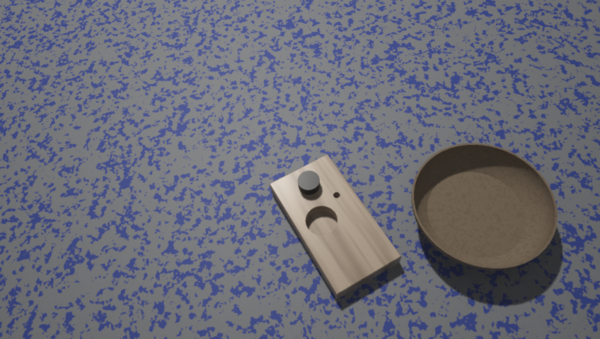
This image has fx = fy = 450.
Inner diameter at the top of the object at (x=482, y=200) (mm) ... 86
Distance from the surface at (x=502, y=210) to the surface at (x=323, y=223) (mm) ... 119
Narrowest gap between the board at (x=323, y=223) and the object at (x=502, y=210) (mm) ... 19
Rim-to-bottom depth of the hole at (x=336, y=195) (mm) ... 6
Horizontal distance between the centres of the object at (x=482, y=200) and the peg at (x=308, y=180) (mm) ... 113
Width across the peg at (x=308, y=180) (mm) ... 15
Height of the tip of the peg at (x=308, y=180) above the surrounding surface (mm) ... 7
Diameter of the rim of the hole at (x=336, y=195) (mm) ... 5
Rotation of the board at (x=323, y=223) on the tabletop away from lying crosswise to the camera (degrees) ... 61
